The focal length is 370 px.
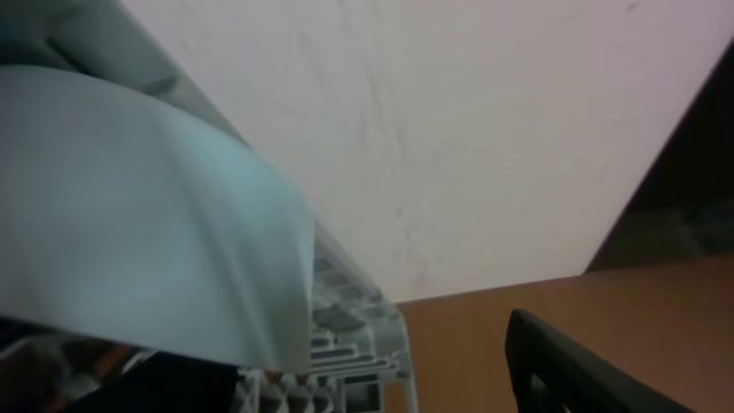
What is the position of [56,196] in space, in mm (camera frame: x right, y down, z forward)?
(-60, -2, 72)

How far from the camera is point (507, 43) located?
0.700ft

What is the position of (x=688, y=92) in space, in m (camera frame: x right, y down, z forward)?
(0.224, -0.077, 0.254)

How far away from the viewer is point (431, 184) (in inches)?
12.95

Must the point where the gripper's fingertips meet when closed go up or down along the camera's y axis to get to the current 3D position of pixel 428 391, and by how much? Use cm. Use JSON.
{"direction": "down", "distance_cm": 22.3}

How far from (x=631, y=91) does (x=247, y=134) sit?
10.41 inches

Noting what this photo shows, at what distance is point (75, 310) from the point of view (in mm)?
66

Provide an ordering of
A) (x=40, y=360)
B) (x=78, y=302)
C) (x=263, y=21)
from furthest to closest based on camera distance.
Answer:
(x=263, y=21) > (x=40, y=360) > (x=78, y=302)

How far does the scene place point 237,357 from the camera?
0.287 feet

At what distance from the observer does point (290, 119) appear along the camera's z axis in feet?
0.83

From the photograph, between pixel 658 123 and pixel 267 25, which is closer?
pixel 267 25

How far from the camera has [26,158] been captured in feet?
0.24

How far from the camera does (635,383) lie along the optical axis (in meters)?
0.06

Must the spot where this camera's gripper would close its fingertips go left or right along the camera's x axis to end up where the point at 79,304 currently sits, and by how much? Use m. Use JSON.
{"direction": "left", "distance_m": 0.051}

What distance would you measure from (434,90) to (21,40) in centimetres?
20.2

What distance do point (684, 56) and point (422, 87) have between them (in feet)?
0.53

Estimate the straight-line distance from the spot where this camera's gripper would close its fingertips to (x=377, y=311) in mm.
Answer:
303

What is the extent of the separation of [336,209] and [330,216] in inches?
0.49

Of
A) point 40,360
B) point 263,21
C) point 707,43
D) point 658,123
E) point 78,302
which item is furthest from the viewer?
point 658,123

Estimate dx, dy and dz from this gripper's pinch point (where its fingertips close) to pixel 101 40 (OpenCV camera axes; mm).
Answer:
(-67, -77, 0)

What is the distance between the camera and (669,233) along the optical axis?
0.44 metres

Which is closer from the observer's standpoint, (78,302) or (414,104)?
(78,302)

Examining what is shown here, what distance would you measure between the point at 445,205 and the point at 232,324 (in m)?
0.29

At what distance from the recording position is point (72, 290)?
67mm

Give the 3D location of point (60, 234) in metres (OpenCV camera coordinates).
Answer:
(-0.057, 0.006, 0.070)

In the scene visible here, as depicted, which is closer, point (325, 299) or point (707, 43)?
point (707, 43)

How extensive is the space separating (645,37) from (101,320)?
286 mm
